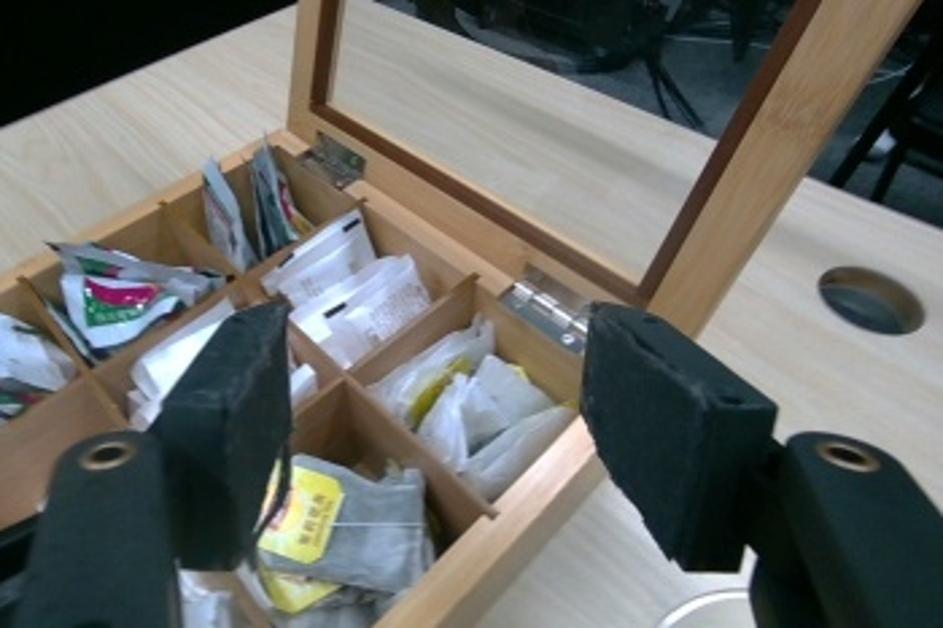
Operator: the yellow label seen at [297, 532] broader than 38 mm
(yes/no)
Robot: no
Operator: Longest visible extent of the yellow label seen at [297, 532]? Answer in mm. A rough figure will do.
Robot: 27 mm
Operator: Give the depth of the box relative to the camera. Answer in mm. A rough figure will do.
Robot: 241 mm
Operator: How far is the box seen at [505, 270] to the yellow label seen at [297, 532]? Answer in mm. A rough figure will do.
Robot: 128 mm
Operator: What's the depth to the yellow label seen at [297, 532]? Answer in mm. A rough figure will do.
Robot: 191 mm
